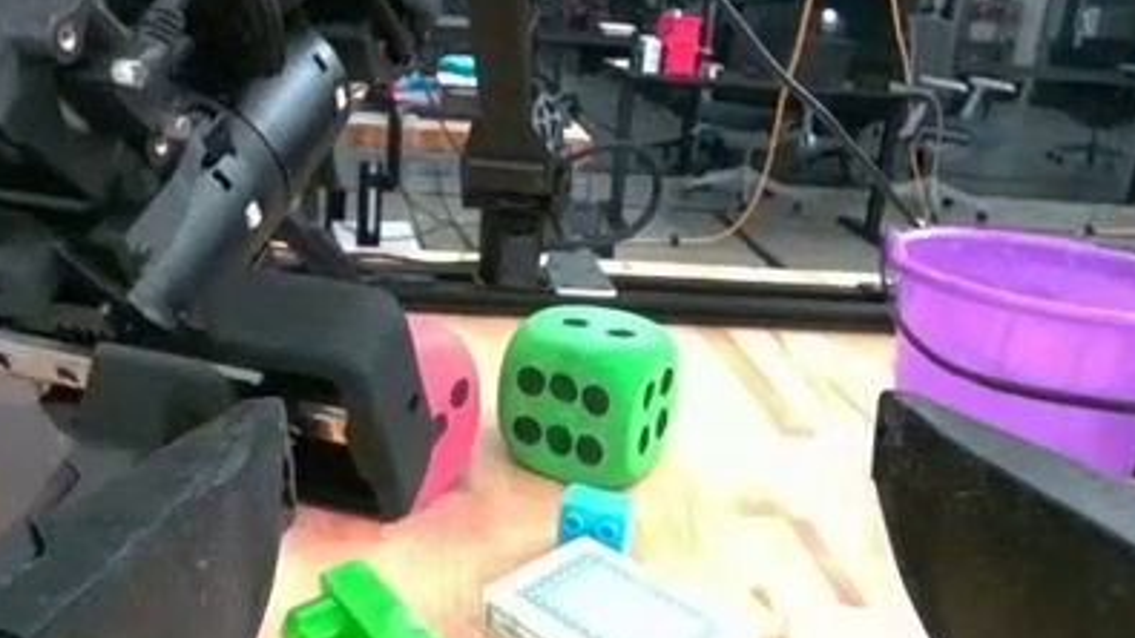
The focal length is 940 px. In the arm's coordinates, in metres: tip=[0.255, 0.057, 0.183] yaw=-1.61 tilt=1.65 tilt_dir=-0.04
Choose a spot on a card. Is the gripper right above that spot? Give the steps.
Card: at (619, 622)
Going straight down, the gripper lands: below the picture
Gap right in the picture ≈ 0.038 m
Gap up in the picture ≈ 0.217 m
Picture right, in the arm's axes = (cos(yaw), sin(yaw)) = (cos(-1.61), sin(-1.61)) = (-0.039, -0.999)
Picture up, in the arm's axes = (-sin(yaw), cos(yaw)) = (0.999, -0.039)
Move = gap right × picture right + gap up × picture up = 0.038 × (-0.039, -0.999) + 0.217 × (0.999, -0.039) = (0.215, -0.046) m
Target = tip + move = (0.255, 0.057) + (0.215, -0.046) = (0.470, 0.011) m
Distance to move = √(0.215² + (-0.046)²) = 0.220 m
Lined up (within 0.02 m)? 0.220 ≥ 0.02, so no
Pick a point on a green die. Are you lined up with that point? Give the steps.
Green die: at (590, 392)
Going straight down, the gripper lands: below the picture
Gap right in the picture ≈ 0.035 m
Gap up in the picture ≈ 0.352 m
Picture right, in the arm's axes = (cos(yaw), sin(yaw)) = (cos(-1.61), sin(-1.61)) = (-0.039, -0.999)
Picture up, in the arm's axes = (-sin(yaw), cos(yaw)) = (0.999, -0.039)
Move = gap right × picture right + gap up × picture up = 0.035 × (-0.039, -0.999) + 0.352 × (0.999, -0.039) = (0.350, -0.049) m
Target = tip + move = (0.255, 0.057) + (0.350, -0.049) = (0.605, 0.008) m
Distance to move = √(0.350² + (-0.049)²) = 0.353 m
Lined up (within 0.02 m)? 0.353 ≥ 0.02, so no
